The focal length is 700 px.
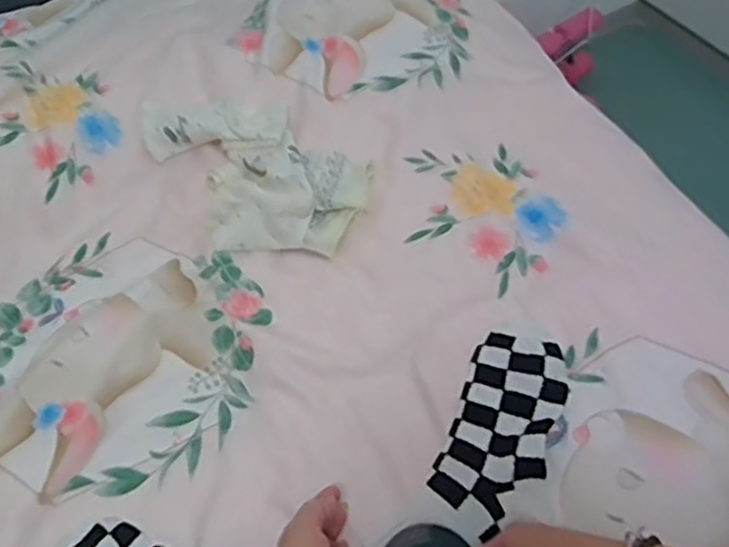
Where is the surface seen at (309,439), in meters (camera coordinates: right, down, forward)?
(-0.046, 0.130, 0.595)

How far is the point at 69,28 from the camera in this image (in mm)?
815

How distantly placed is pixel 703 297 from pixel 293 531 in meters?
0.395

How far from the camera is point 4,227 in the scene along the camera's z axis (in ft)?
2.338

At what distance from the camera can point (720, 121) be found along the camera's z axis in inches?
64.82

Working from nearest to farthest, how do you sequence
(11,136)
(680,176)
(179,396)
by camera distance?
(179,396)
(11,136)
(680,176)

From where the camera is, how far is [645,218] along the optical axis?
2.192ft

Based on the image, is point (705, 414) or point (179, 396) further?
point (179, 396)

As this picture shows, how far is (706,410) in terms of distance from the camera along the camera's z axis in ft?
1.871

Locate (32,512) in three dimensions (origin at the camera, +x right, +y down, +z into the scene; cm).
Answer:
(-26.6, 18.5, 58.2)

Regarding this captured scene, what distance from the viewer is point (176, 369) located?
0.639 m

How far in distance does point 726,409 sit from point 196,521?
41.9 cm

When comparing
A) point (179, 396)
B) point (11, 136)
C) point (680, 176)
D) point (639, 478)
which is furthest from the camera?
point (680, 176)

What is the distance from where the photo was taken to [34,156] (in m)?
0.720

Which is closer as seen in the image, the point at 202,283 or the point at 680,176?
the point at 202,283

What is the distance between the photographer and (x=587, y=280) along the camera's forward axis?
0.635 meters

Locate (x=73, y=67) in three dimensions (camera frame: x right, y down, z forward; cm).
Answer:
(-33.4, -23.8, 77.0)

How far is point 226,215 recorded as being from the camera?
683 millimetres

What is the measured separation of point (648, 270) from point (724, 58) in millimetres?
1170

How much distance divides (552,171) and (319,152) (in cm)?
23.7

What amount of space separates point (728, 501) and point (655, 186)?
0.972 ft

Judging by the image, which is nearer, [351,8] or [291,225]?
[291,225]

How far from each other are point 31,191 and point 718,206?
1.623 meters
